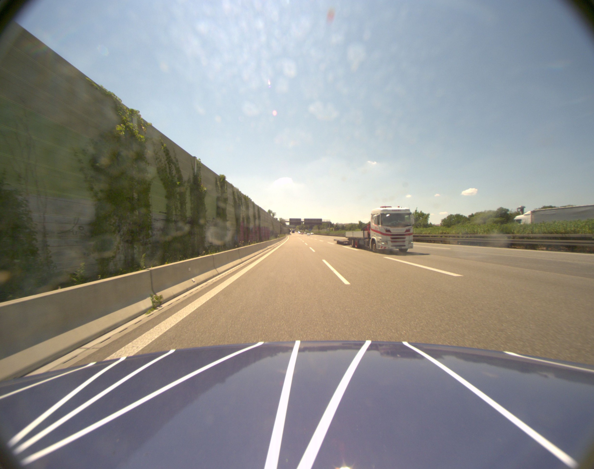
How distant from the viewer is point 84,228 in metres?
5.09

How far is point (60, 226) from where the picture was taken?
457 cm

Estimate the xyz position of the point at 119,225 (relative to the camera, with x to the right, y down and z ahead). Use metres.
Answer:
(-5.20, -0.32, 6.08)

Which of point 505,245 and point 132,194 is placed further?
point 505,245

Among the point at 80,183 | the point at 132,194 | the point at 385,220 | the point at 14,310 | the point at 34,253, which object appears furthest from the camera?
the point at 385,220

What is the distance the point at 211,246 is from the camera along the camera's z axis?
12.6 meters

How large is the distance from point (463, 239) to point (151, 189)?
26.7m

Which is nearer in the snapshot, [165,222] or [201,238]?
[165,222]

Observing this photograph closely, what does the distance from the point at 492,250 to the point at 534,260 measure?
6164mm

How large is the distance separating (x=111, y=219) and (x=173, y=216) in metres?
3.11

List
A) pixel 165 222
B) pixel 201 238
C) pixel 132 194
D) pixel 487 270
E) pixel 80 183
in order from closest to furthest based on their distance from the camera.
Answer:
1. pixel 80 183
2. pixel 132 194
3. pixel 165 222
4. pixel 487 270
5. pixel 201 238

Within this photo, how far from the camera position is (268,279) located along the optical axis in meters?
7.97

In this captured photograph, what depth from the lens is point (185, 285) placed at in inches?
240

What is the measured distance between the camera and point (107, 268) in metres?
5.58

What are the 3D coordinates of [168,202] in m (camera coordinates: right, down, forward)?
(-5.15, -1.35, 8.27)

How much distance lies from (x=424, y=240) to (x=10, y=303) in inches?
1398

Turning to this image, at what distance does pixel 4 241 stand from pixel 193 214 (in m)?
6.91

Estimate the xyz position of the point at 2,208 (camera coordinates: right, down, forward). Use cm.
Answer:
(-497, -47, 351)

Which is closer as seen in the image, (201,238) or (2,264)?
(2,264)

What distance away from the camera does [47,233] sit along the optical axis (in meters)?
4.33

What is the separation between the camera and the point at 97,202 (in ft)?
17.7

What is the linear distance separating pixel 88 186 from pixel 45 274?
2.20m

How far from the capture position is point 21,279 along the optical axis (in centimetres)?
371
